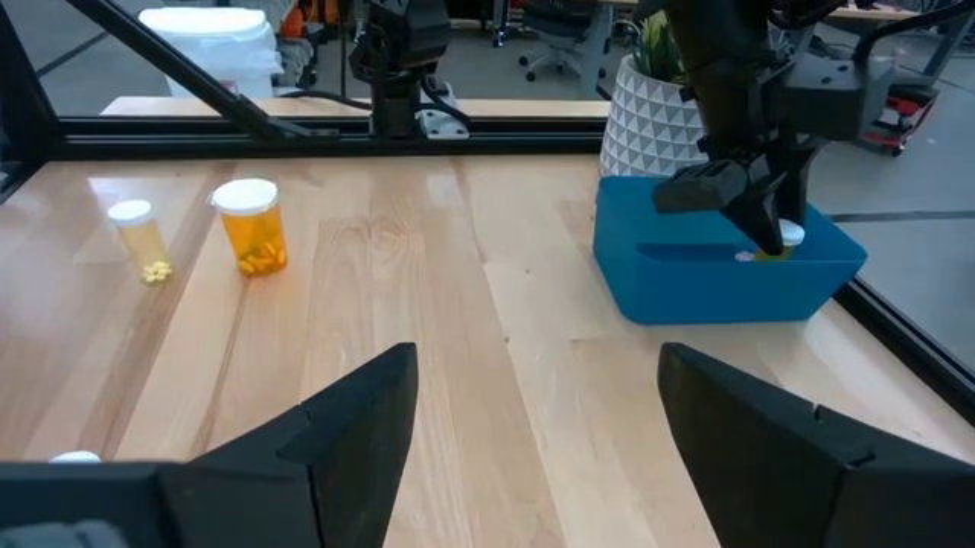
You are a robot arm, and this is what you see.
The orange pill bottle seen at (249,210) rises 65 millimeters from the table.
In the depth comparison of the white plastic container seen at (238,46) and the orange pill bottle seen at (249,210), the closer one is the orange pill bottle.
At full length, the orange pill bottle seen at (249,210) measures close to 75 millimeters.
